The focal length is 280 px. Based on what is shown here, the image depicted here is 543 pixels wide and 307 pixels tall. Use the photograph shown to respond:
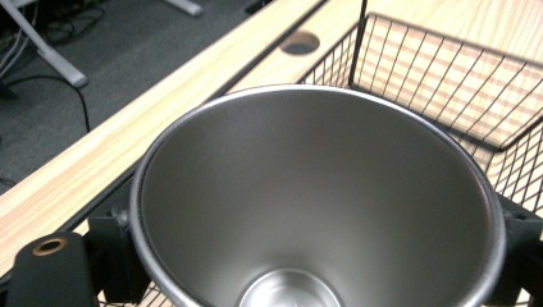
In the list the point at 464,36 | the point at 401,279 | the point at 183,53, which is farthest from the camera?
the point at 183,53

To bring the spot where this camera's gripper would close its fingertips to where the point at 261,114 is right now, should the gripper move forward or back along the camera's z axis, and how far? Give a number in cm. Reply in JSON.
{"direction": "back", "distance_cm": 2.1}

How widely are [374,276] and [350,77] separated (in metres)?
0.22

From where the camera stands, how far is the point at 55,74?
137.7cm

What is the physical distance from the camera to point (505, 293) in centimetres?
6.6

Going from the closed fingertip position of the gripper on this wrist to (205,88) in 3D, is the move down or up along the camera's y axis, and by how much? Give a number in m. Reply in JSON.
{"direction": "up", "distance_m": 0.076}

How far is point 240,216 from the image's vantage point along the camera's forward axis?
0.338ft

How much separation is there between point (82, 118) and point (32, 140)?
0.21 metres

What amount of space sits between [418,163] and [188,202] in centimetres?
7.0

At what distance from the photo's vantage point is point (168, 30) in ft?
5.05

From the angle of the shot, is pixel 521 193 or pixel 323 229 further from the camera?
pixel 521 193

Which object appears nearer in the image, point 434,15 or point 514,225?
point 514,225

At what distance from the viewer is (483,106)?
259 mm

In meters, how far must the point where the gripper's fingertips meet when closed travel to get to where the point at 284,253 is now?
0.04

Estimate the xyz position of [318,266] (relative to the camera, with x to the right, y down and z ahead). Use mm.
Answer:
(20, 47, 115)

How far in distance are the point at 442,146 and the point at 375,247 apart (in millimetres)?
41

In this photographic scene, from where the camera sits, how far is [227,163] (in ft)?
0.30

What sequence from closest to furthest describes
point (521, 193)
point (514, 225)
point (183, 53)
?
1. point (514, 225)
2. point (521, 193)
3. point (183, 53)

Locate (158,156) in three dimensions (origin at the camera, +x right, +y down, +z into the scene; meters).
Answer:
(-0.030, 0.001, 0.073)

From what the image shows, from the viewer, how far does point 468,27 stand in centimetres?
32.7

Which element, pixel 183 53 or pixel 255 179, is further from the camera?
pixel 183 53

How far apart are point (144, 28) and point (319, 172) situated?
178.0cm

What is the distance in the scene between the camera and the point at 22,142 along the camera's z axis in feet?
3.75

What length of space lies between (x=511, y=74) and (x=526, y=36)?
0.246ft

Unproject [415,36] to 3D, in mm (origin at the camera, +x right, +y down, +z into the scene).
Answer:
(171, -137, 324)

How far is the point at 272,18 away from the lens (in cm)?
36.4

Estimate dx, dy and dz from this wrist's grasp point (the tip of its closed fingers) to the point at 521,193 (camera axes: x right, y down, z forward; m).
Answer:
(0.180, 0.024, 0.095)
